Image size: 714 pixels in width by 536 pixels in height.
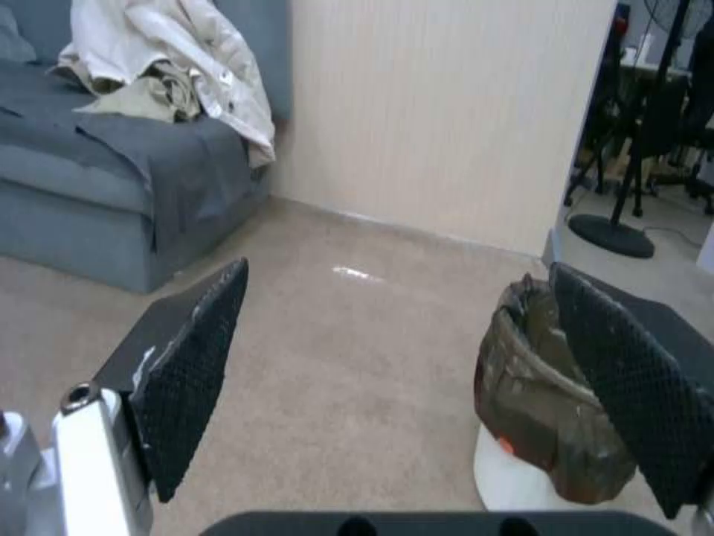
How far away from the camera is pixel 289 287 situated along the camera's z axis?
1.033 m

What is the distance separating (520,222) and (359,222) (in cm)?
63.8

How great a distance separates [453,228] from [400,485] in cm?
101.3

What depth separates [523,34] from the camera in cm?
126.4

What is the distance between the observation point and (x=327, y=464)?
2.004ft

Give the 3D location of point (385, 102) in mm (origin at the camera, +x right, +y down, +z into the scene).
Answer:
(111, -482, 1381)

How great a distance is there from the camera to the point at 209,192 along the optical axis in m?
1.001

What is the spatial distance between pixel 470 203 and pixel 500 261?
0.206 m

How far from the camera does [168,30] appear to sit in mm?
1060

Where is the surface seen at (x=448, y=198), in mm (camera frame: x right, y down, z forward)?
(365, -220, 1454)

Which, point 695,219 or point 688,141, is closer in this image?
point 695,219

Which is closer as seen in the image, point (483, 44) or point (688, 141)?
point (483, 44)

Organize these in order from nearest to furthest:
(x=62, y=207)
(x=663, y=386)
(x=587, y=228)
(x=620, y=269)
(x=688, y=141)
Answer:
(x=663, y=386) < (x=62, y=207) < (x=620, y=269) < (x=587, y=228) < (x=688, y=141)

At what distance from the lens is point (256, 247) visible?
1.187 metres

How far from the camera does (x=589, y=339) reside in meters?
0.097

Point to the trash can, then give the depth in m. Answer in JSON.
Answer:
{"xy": [536, 418], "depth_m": 0.489}

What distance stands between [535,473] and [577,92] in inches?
46.45

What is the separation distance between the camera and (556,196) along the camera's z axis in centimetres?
140.4
